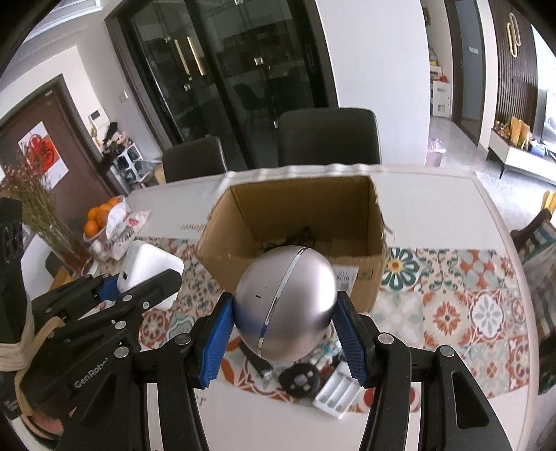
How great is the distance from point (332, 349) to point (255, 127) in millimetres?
1633

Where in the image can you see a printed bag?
[124, 227]

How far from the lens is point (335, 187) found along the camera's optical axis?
0.321 metres

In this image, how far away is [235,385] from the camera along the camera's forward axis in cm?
27.1

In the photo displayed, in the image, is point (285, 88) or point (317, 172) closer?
point (317, 172)

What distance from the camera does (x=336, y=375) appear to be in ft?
0.789

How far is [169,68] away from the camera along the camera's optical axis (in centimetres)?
131.2

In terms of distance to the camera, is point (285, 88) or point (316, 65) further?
point (285, 88)

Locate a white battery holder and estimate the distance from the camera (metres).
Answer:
(335, 391), 0.225 metres

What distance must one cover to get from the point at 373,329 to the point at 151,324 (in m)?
0.474

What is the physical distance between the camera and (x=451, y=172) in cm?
47.9

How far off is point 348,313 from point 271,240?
0.355 meters

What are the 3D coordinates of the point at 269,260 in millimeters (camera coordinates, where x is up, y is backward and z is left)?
(-18, -110, 4)

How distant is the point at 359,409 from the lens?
0.203m

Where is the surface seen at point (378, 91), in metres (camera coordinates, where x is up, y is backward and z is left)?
(0.822, -1.040, -0.595)

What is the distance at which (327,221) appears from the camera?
0.374 meters

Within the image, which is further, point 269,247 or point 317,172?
point 317,172

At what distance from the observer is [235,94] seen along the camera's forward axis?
54.94 inches

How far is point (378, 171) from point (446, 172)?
21.8 cm
